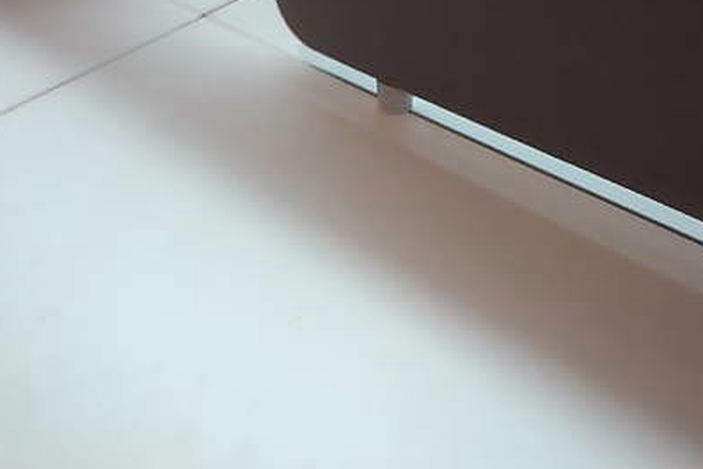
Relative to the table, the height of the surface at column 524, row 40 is 8.7 centimetres.
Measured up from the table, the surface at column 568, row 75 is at 7.6 centimetres.
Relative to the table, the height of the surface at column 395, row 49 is 5.2 centimetres.
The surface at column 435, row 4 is 8.9 centimetres above the table.
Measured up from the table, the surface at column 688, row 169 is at 5.1 centimetres.
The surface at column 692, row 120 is 7.7 centimetres above the table.
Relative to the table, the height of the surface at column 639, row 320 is 0.0 centimetres.
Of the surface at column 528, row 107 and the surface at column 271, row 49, the surface at column 528, row 107 is higher.
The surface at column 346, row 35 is 4.8 centimetres above the table.
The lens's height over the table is 29.7 centimetres.
